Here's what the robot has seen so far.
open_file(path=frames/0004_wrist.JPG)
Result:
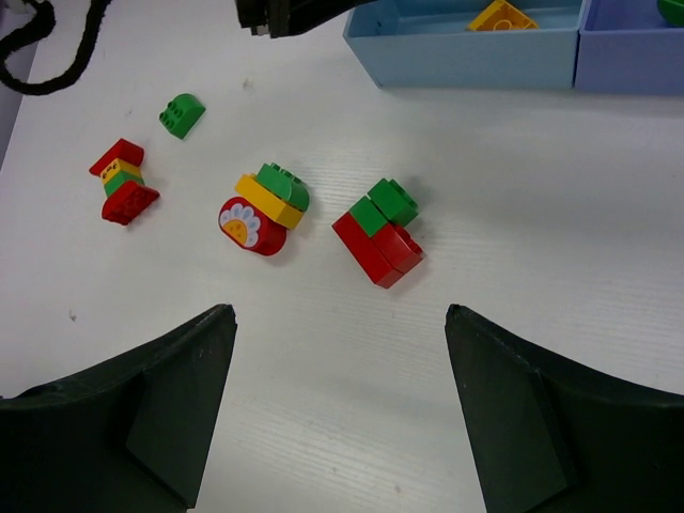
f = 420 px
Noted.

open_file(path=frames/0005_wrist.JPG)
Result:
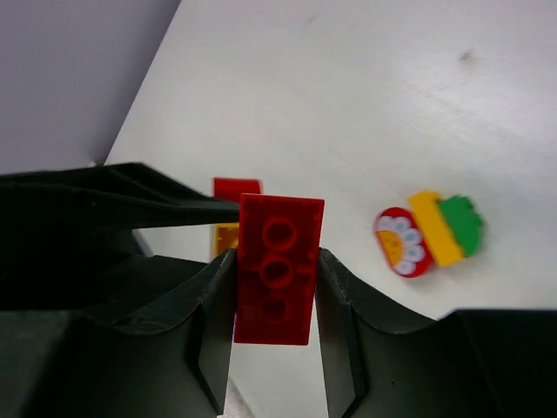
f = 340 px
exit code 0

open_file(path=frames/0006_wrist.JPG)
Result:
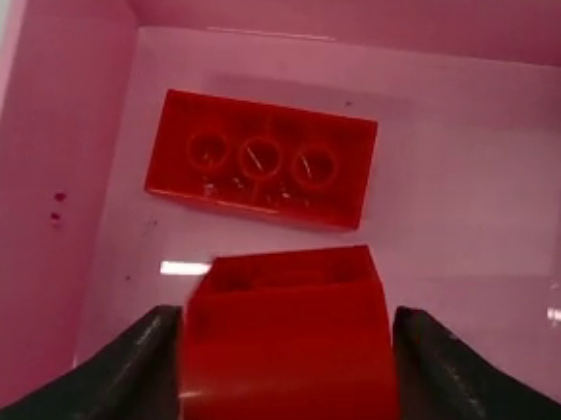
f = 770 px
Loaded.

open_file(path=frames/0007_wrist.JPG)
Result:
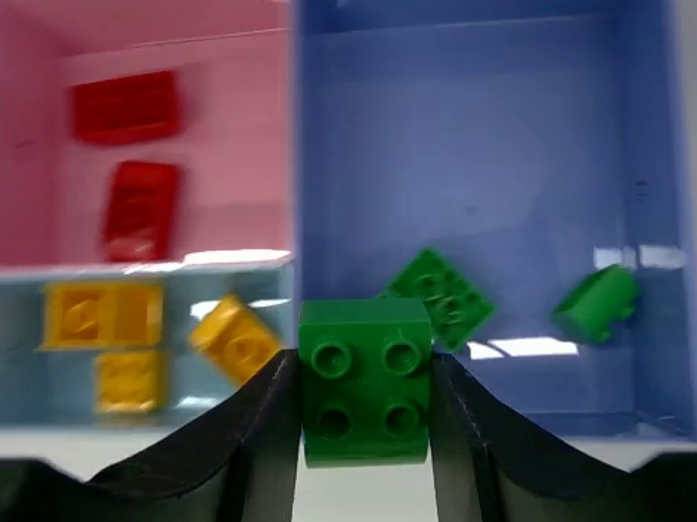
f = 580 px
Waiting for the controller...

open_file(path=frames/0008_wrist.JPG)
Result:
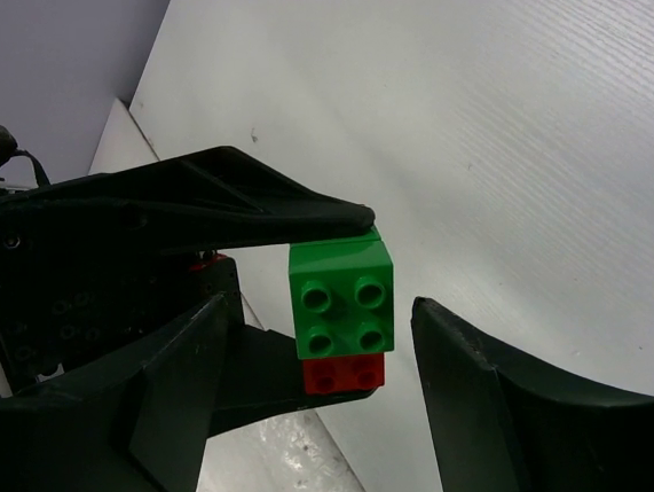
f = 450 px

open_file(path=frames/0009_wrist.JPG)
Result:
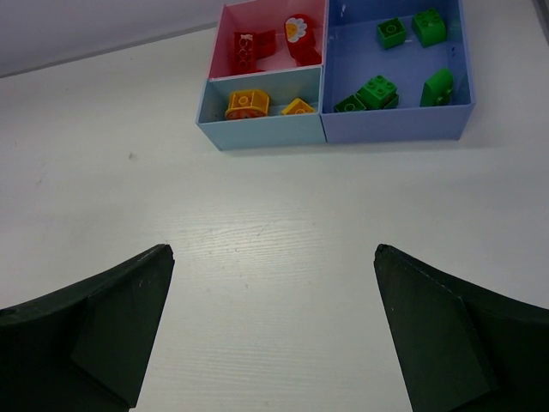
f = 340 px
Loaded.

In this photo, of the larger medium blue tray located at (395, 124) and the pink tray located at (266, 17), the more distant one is the pink tray.
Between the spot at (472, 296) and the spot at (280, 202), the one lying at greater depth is the spot at (280, 202).
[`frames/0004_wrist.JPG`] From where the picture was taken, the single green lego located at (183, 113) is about 475 millimeters away.
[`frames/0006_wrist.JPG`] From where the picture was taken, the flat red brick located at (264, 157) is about 222 millimeters away.
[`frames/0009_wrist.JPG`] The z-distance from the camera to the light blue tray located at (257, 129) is 445 millimeters.
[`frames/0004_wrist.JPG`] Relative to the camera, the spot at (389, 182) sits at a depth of 337 millimeters.
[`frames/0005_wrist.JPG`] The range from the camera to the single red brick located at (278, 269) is 137 millimeters.
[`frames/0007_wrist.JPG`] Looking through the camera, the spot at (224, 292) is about 323 millimeters away.
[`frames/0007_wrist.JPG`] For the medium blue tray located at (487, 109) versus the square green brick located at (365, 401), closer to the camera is the square green brick.
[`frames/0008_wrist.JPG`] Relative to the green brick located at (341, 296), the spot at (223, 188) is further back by 32 millimeters.
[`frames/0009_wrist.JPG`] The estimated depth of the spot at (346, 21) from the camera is 525 millimeters.
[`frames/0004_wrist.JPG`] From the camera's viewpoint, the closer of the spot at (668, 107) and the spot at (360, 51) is the spot at (668, 107).
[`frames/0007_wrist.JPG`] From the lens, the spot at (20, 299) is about 311 millimeters away.
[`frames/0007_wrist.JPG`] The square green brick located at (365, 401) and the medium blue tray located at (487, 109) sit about 227 millimeters from each other.
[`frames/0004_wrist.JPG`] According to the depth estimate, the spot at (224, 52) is 492 millimeters from the camera.
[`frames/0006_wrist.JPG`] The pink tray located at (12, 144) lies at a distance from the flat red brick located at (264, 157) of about 71 millimeters.
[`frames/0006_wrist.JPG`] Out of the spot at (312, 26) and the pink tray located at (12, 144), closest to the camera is the pink tray located at (12, 144).
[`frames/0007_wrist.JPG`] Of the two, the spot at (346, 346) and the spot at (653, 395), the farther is the spot at (653, 395).
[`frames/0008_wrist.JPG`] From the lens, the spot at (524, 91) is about 306 millimeters away.
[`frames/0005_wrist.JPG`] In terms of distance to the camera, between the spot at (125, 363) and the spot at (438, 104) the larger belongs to the spot at (438, 104).
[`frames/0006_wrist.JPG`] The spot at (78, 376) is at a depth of 105 millimeters.
